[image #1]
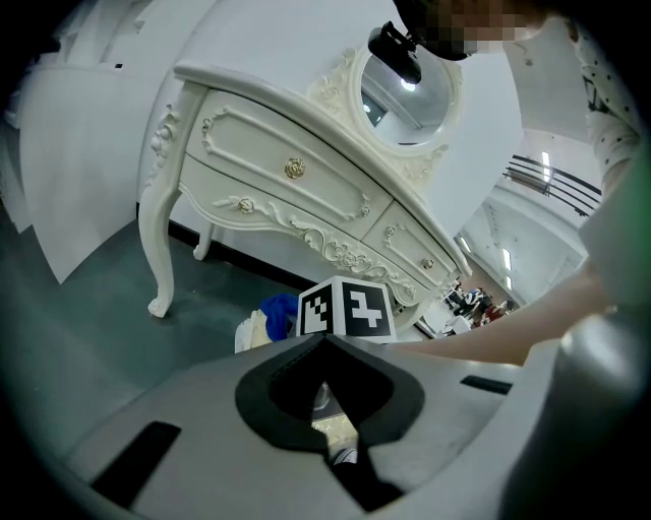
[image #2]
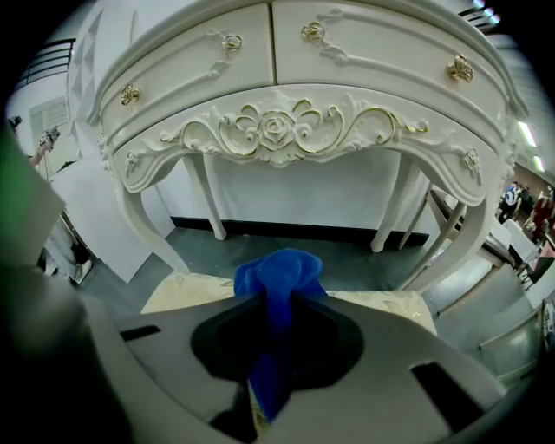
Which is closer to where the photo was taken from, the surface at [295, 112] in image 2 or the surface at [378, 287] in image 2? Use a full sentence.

When the surface at [295, 112] in image 2 and the surface at [378, 287] in image 2 are compared by distance to the camera, the closer is the surface at [295, 112] in image 2.

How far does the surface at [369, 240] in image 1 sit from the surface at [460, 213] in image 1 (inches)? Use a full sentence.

Going straight from the surface at [460, 213] in image 1 to the surface at [369, 240] in image 1 covers 36.8 inches.

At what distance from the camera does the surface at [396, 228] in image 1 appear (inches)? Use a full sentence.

Along the camera's viewing axis, the surface at [396, 228] in image 1 is 13.2 inches out.

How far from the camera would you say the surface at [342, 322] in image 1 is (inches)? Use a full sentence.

The camera's distance to the surface at [342, 322] in image 1 comes out to 4.8 inches.

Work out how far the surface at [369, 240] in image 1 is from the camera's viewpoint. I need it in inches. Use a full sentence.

The camera's distance to the surface at [369, 240] in image 1 comes out to 13.8 inches.

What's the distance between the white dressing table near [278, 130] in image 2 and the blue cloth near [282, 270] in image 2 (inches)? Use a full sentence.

The white dressing table near [278, 130] in image 2 and the blue cloth near [282, 270] in image 2 are 5.1 inches apart.

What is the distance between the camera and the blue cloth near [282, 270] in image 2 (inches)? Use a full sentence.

Measured from the camera, the blue cloth near [282, 270] in image 2 is 3.9 inches away.

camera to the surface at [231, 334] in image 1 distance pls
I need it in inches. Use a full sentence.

The range from the camera to the surface at [231, 334] in image 1 is 22.5 inches.

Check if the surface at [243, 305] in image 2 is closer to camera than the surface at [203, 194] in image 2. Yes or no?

Yes.

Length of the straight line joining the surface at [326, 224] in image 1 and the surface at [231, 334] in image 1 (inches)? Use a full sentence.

A string stretched from the surface at [326, 224] in image 1 to the surface at [231, 334] in image 1 would measure 24.6 inches.

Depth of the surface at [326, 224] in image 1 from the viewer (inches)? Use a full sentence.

The distance from the camera to the surface at [326, 224] in image 1 is 12.2 inches.

